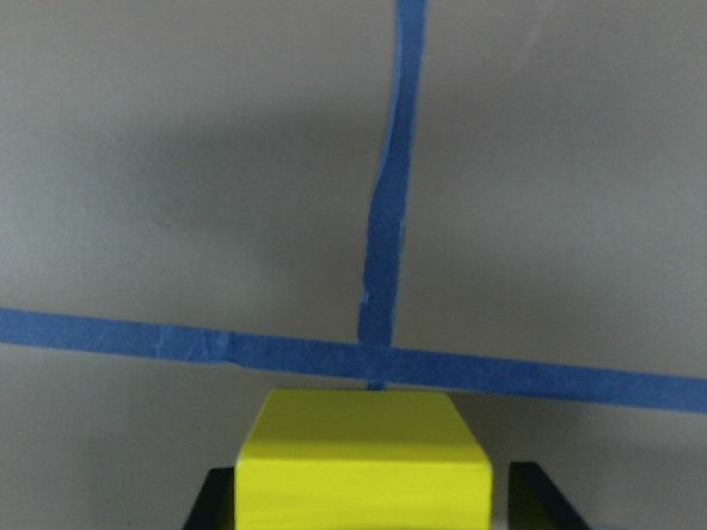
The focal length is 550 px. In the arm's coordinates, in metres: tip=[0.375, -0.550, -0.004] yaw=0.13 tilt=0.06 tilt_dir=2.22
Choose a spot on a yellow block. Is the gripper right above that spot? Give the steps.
Yellow block: pixel (357, 482)
Spot straight below the gripper: (370, 486)
Gap right in the image: about -0.005 m
Gap up in the image: about 0.025 m
Image right, in the arm's axes = (cos(yaw), sin(yaw)) = (cos(0.13), sin(0.13)) = (0.992, 0.130)
Image up, in the arm's axes = (-sin(yaw), cos(yaw)) = (-0.130, 0.992)
Move = gap right * image right + gap up * image up = -0.005 * (0.992, 0.130) + 0.025 * (-0.130, 0.992) = (-0.008, 0.024) m
Target = tip + move = (0.375, -0.550) + (-0.008, 0.024) = (0.367, -0.526) m
Length of the move = sqrt((-0.008)^2 + 0.024^2) = 0.025 m
Lined up (within 0.02 m)? 0.025 >= 0.02, so no
